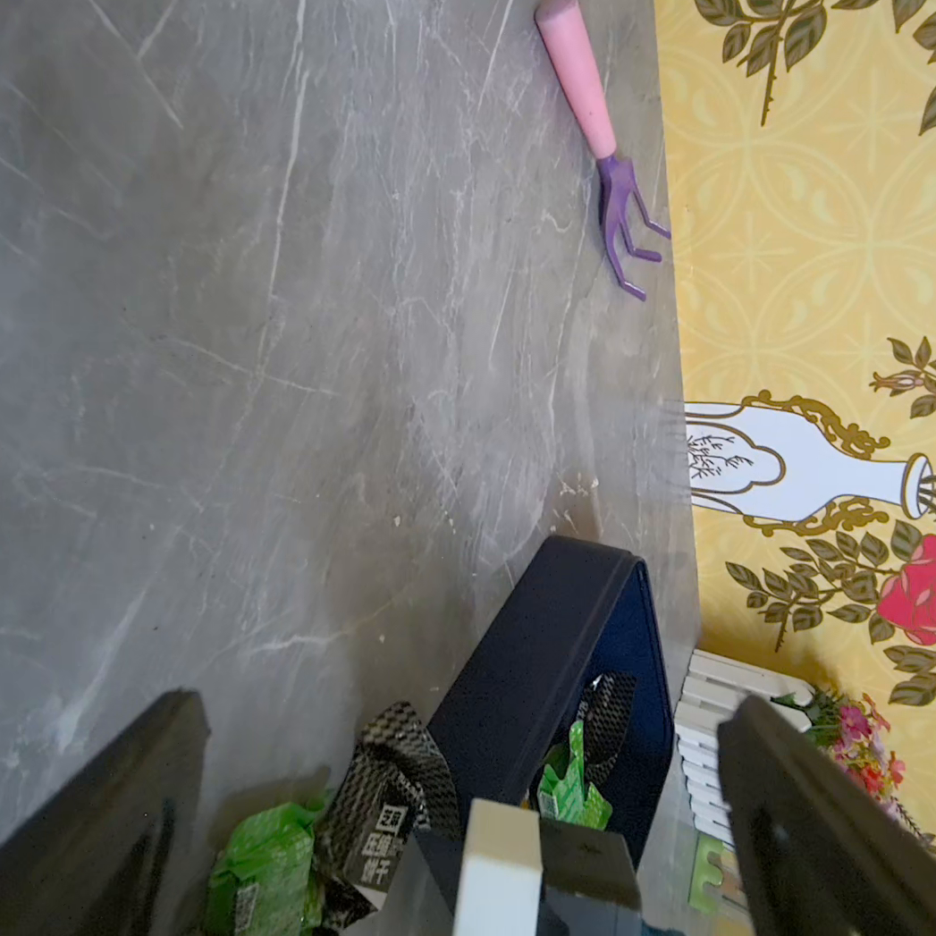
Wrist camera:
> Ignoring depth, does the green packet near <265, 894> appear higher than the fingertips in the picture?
No.
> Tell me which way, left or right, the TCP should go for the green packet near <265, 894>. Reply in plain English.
Left for the green packet near <265, 894>.
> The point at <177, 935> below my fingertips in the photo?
Yes.
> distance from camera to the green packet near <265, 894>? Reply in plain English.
Its depth is about 21.0 centimetres.
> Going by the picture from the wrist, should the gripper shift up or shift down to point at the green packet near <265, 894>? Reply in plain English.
Shift down.
